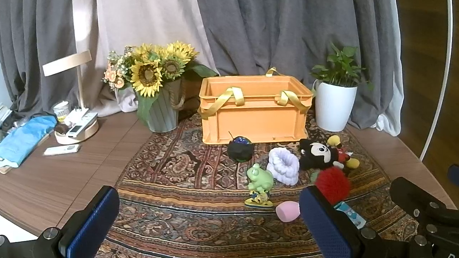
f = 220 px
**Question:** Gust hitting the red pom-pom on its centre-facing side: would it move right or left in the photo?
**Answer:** Right.

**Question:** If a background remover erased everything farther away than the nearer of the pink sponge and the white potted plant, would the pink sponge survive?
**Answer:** Yes.

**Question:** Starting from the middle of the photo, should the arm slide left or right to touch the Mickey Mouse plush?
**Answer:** Right.

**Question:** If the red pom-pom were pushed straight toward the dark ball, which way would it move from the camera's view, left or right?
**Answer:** Left.

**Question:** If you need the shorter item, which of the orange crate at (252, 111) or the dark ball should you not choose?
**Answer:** The orange crate.

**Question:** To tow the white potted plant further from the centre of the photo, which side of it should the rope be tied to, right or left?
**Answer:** Right.

